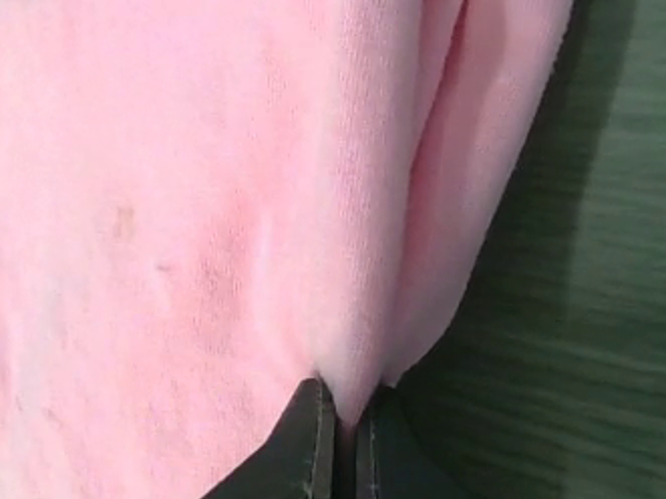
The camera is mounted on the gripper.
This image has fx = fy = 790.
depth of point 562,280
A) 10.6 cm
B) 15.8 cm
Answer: B
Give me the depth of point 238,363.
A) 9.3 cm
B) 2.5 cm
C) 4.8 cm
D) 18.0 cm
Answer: D
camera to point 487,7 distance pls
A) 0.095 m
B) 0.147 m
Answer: B
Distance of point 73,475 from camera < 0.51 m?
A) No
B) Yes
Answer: B
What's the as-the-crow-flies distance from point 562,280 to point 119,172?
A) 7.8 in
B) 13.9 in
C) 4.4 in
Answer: C
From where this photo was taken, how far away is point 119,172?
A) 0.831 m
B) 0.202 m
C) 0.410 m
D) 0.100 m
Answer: B
